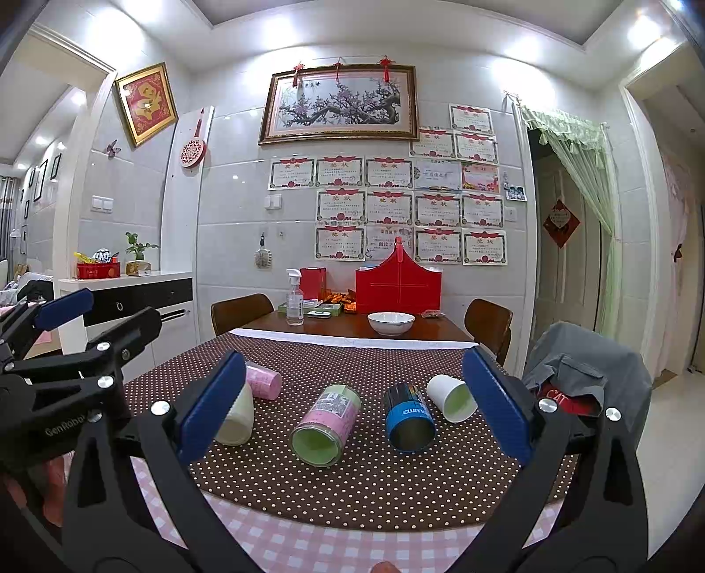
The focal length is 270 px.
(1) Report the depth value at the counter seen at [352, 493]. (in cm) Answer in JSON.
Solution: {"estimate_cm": 23.8}
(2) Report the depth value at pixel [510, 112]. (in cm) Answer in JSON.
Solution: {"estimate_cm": 132.3}
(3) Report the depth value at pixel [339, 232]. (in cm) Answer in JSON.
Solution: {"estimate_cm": 149.1}
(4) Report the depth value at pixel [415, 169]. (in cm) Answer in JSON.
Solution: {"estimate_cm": 142.7}
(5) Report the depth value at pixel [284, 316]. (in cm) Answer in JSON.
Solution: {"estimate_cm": 117.3}
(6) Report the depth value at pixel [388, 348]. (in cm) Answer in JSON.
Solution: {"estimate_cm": 77.9}
